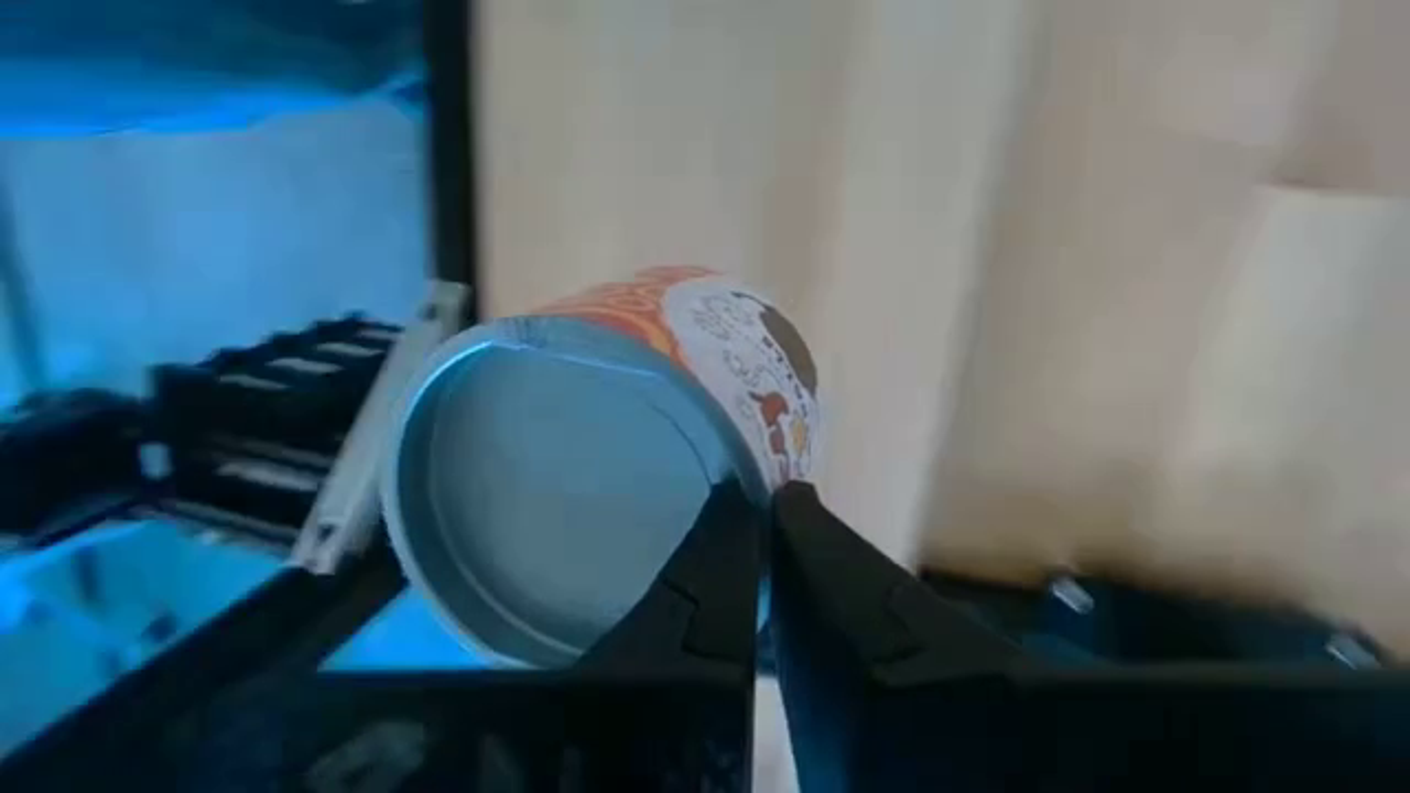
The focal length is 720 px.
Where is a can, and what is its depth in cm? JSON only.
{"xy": [604, 404], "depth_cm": 11.8}
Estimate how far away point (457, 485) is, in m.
0.130
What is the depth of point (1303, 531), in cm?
30.0
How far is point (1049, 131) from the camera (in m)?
0.277
